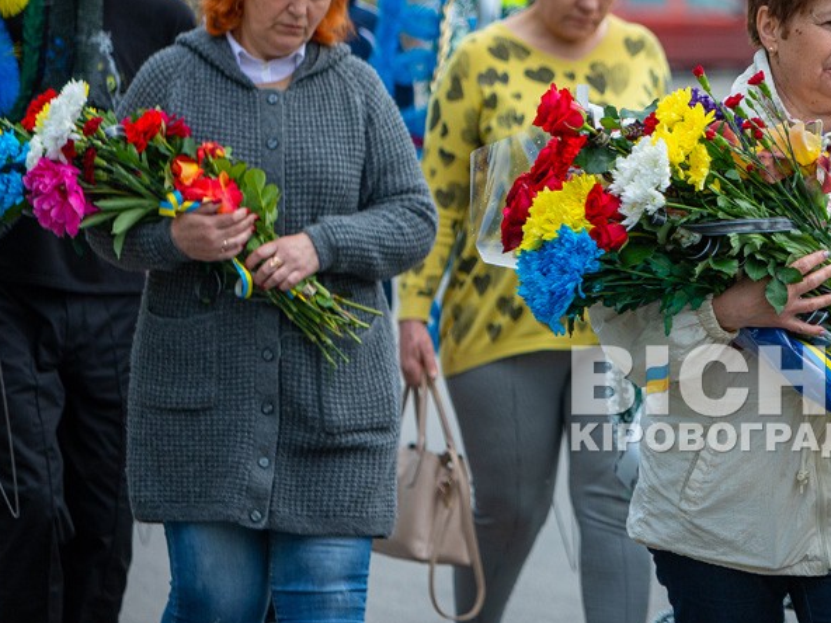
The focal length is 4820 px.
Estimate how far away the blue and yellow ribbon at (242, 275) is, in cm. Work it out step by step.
Opposite edges: (161, 199), (252, 296)
True size: about 24.6 cm
Size in the image = sqrt((252 - 161)^2 + (296 - 199)^2) = 133 px
Distance = focal length * true size / size in the image = 4820 * 24.6 / 133 = 891.5 cm
